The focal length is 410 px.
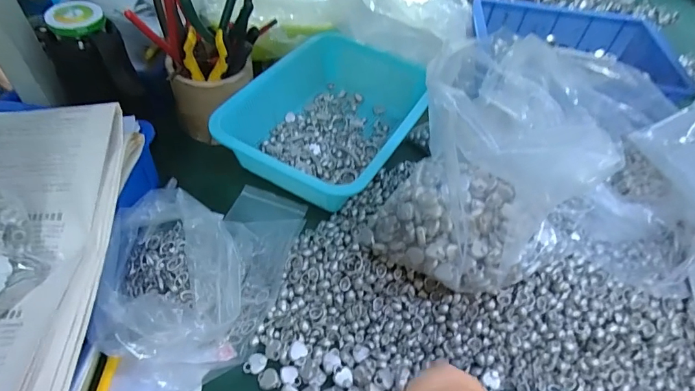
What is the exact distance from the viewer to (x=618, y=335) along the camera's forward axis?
0.379 meters

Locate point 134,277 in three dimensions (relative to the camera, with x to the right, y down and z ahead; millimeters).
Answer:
(-192, 74, 374)

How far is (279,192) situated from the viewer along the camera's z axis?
1.606ft

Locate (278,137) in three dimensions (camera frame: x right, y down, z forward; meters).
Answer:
(-0.089, -0.075, 0.535)

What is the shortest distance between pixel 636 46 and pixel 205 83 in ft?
2.237

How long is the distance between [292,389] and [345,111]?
0.375 meters

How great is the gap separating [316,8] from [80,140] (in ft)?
1.192

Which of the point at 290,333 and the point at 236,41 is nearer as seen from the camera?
the point at 290,333

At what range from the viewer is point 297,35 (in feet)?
1.878

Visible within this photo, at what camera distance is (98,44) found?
381mm

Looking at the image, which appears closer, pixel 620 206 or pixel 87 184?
pixel 87 184

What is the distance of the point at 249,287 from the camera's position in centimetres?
40.1

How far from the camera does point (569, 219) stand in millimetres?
446

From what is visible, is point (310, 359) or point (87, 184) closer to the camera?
point (87, 184)

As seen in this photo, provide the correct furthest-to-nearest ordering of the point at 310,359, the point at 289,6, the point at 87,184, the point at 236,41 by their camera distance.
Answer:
the point at 289,6, the point at 236,41, the point at 310,359, the point at 87,184

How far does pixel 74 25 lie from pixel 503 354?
0.494 meters

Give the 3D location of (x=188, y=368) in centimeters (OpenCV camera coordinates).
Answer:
(-13.7, 15.0, 35.8)

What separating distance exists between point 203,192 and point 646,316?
1.559 feet

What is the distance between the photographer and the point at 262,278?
414 mm

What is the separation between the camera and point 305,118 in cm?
56.1

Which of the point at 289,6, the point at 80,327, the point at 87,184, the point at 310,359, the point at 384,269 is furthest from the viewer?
the point at 289,6

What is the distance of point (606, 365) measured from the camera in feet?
1.233

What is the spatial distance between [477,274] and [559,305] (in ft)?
0.332
